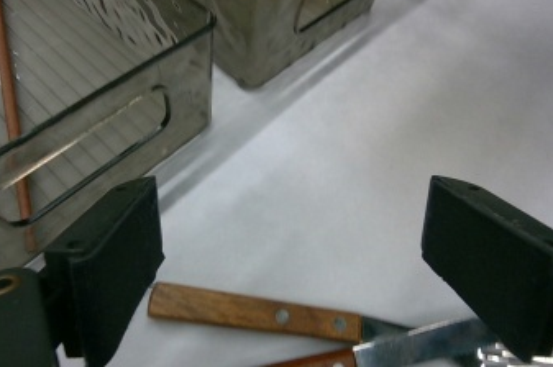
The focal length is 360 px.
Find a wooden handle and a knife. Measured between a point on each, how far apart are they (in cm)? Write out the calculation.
Wooden handle: at (182, 303), depth ≈ 16.2 cm
Knife: at (447, 338), depth ≈ 17.1 cm
Difference across the image ≈ 12.7 cm
Depth difference = 17.1 − 16.2 = 0.9 cm
Straight-line distance = √(difference across the image² + depth difference²) = √(12.7² + 0.9²) = 12.7 cm
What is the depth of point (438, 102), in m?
0.26
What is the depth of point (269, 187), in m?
0.21
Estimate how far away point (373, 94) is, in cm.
25.3
